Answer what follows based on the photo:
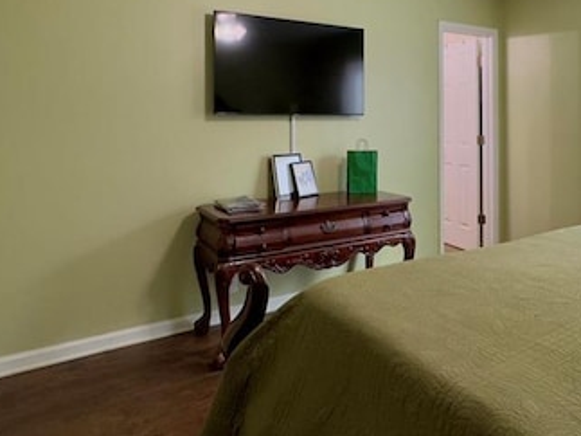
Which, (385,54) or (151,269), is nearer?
(151,269)

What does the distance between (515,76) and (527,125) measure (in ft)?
1.45

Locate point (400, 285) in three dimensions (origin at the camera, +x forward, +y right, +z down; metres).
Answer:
(1.60, 0.35, 0.21)

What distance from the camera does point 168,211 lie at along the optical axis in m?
3.12

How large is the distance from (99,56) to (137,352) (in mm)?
1646

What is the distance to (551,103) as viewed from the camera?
3907 millimetres

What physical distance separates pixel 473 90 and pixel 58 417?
13.1 ft

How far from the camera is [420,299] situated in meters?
1.47

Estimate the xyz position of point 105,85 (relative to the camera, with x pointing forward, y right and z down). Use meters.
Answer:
(2.86, -1.01, -0.74)

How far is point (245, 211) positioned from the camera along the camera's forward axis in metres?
2.86

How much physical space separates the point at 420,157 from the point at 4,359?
3.01 meters

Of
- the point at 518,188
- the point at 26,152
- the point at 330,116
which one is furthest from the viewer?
the point at 518,188

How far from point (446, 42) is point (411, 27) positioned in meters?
1.29

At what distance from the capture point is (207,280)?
318cm

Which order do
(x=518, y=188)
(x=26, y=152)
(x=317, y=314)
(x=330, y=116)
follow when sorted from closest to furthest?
(x=317, y=314), (x=26, y=152), (x=330, y=116), (x=518, y=188)

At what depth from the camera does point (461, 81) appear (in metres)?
4.72

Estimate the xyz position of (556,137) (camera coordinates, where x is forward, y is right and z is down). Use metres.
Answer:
(3.91, 2.16, -0.65)

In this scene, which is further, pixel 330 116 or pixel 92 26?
pixel 330 116

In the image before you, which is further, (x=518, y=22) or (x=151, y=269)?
(x=518, y=22)

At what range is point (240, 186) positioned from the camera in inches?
130

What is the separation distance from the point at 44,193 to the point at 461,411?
8.22 feet

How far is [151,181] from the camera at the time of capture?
3051 millimetres

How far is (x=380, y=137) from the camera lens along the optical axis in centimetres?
379
